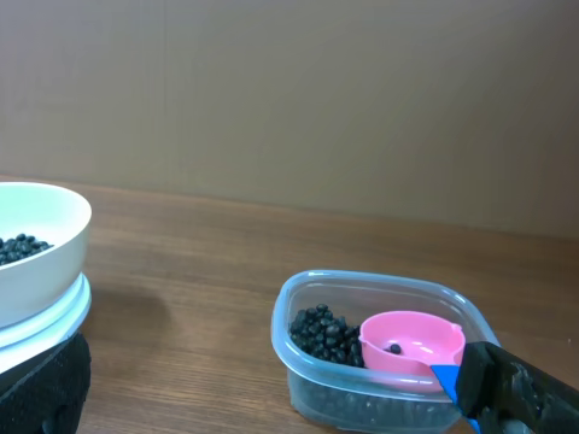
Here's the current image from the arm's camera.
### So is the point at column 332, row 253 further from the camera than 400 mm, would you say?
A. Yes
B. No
A

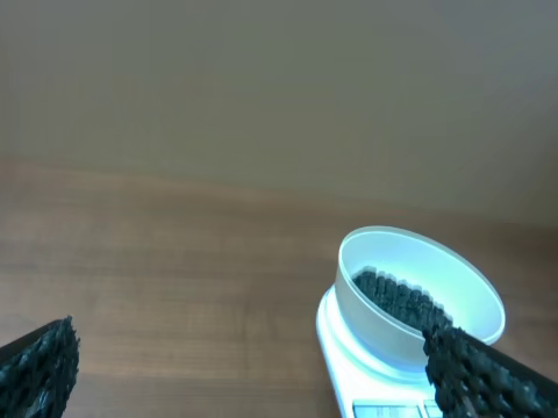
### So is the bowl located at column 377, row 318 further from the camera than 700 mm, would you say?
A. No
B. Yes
A

